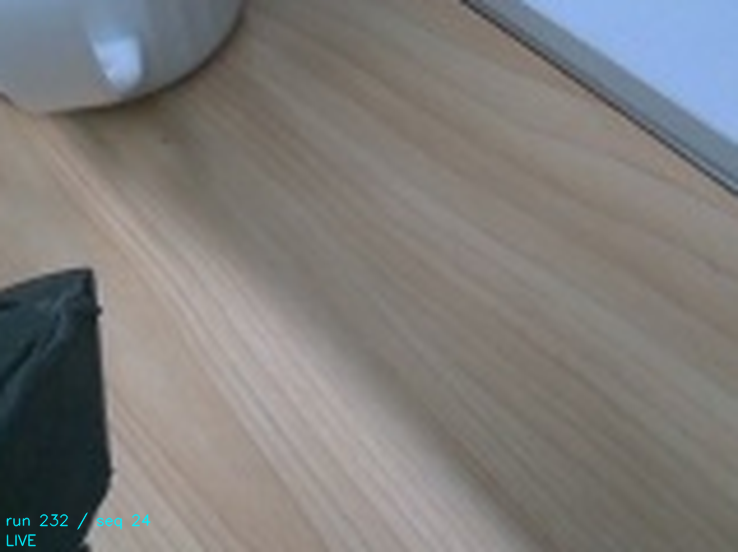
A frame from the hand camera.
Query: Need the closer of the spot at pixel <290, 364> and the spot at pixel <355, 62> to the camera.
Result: The spot at pixel <290, 364>
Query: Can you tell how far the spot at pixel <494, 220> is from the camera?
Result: 0.237 meters
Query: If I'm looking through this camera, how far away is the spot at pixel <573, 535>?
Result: 0.194 meters
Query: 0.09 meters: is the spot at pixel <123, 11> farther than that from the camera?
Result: Yes
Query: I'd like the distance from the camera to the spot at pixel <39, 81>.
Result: 0.201 meters
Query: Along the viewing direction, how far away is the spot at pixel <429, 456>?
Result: 0.204 meters
